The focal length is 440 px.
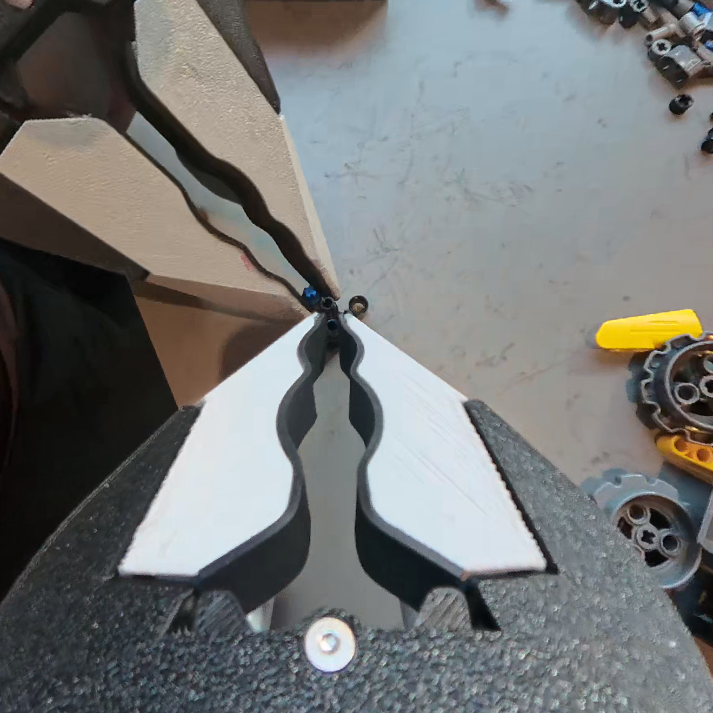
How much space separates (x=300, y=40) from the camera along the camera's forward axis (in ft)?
0.636

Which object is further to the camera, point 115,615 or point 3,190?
point 3,190

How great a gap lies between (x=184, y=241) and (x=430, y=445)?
0.089m

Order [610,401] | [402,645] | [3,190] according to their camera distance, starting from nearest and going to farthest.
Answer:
[402,645] < [3,190] < [610,401]

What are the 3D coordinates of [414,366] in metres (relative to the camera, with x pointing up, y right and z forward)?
(-0.003, 0.014, 0.112)

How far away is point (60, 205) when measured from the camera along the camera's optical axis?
0.104 metres

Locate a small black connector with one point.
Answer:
(332, 325)

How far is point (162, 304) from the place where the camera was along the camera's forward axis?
0.169m

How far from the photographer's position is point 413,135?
0.187 m

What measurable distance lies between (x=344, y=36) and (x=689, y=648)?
230 mm

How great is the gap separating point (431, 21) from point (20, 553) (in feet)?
1.126

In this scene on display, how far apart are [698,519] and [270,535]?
6.65 inches

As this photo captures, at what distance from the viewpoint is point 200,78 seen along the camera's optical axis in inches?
4.47

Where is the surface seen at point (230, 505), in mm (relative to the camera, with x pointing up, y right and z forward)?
(-25, -22, 72)

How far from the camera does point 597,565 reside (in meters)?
0.066

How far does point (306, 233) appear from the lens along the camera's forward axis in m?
0.142

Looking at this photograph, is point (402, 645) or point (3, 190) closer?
point (402, 645)

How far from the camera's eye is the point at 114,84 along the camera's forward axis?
0.121 m
